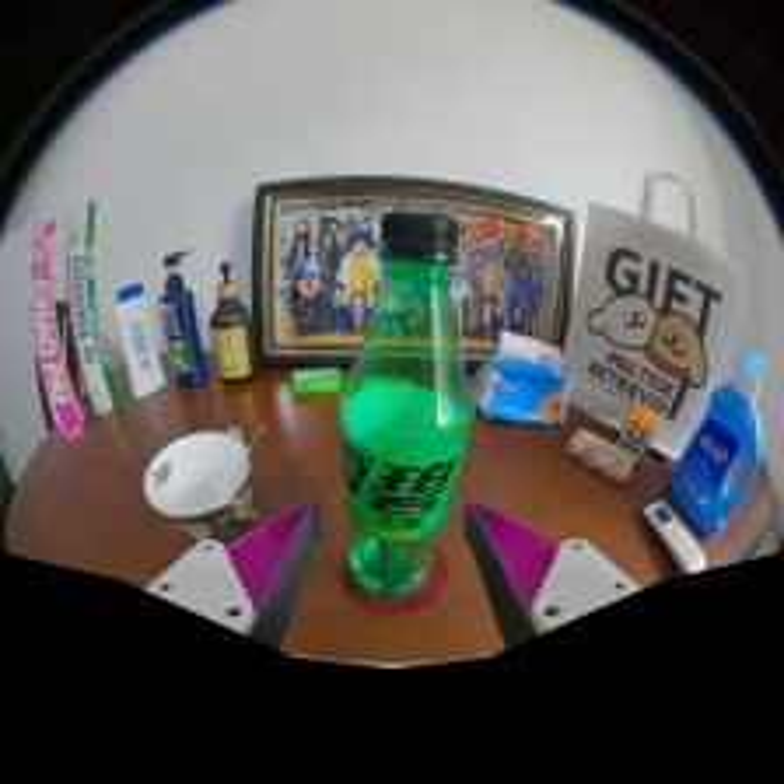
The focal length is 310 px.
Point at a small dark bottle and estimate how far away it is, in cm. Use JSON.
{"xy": [232, 327], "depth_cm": 44.4}
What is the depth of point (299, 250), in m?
0.490
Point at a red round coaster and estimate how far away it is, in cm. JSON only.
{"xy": [435, 582], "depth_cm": 21.4}
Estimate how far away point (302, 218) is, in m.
0.473
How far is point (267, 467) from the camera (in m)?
0.326
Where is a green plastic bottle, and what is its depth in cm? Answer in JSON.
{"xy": [407, 397], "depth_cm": 11.7}
